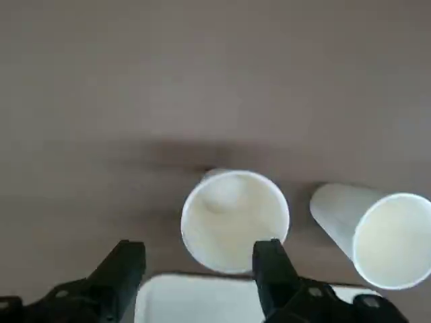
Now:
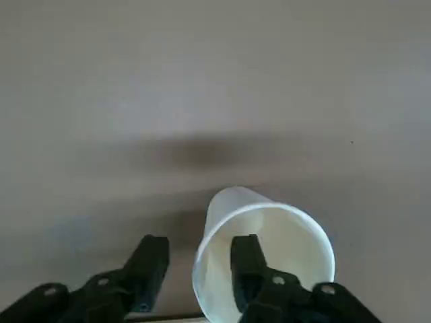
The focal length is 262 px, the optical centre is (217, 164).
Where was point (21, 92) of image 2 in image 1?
[194, 83]
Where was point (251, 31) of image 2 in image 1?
[372, 66]
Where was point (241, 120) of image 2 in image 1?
[351, 133]
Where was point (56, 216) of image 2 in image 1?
[197, 184]
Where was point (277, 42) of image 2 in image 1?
[390, 77]
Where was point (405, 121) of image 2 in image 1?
out of view
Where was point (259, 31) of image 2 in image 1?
[378, 67]
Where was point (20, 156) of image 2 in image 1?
[181, 132]
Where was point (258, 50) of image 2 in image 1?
[374, 81]
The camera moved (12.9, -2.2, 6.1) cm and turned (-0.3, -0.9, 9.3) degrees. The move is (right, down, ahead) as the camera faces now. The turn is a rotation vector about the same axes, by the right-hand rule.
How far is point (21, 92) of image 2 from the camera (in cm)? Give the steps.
Same point in image 1: (194, 83)
Lens distortion: small
Without the rotation = (194, 83) rotated by (0.3, 0.9, -9.3) degrees = (185, 86)
Disparity in x = 185 - 21 = 164 px
Pixels from centre = 185 - 217 = -32 px
Depth = (focal length * move right - pixels from centre * move ahead) / disparity = (262 * 12.9 - (-32) * 6.1) / 164 = (3379.8 - (-195.2)) / 164 = 3575 / 164 = 21.8 cm
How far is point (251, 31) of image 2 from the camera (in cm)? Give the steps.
Same point in image 1: (372, 66)
Lens distortion: small
Without the rotation = (372, 66) rotated by (0.3, 0.9, -9.3) degrees = (360, 39)
Disparity in x = 360 - 251 = 109 px
Pixels from centre = 360 - 217 = 143 px
Depth = (focal length * move right - pixels from centre * move ahead) / disparity = (262 * 12.9 - 143 * 6.1) / 109 = (3379.8 - 872.3) / 109 = 2507.5 / 109 = 23.0 cm
